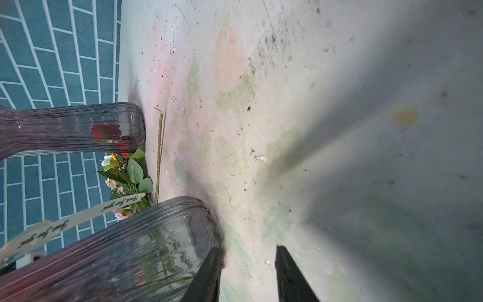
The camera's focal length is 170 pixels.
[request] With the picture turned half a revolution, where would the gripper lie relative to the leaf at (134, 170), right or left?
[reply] left
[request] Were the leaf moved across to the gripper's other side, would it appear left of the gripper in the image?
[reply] no
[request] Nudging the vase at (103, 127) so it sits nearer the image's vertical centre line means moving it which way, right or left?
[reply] right
